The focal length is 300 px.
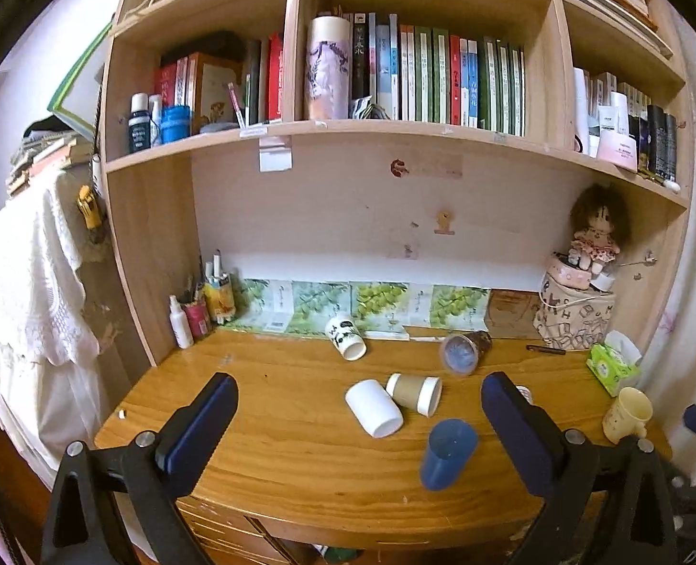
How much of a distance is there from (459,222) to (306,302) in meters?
0.44

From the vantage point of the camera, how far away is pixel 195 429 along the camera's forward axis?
76 mm

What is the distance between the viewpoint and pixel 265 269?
75.0 cm

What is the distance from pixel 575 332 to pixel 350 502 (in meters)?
0.64

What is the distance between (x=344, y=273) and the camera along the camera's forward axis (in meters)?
0.73

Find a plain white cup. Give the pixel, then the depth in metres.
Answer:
(373, 408), 0.420 metres

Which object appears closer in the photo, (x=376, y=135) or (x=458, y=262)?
(x=376, y=135)

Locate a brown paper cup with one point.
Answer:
(414, 393)

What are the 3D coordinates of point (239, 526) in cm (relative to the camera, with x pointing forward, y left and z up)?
(35.4, 19.6, -42.6)

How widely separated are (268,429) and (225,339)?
31.2 centimetres

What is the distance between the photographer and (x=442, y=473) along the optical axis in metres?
0.29

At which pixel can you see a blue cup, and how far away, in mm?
[447, 454], 296 mm

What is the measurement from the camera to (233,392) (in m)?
0.10

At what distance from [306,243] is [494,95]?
1.741 ft

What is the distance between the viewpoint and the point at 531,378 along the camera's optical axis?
0.52m

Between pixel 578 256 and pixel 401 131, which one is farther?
pixel 578 256

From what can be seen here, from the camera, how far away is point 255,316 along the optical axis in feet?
2.53

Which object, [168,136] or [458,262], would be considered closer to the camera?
[168,136]

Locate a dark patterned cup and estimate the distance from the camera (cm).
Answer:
[464,350], 54.9 cm

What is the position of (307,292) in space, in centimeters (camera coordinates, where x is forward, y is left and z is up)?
(76.0, 10.6, -2.5)

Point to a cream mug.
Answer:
(627, 413)

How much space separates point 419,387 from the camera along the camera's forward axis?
446 mm
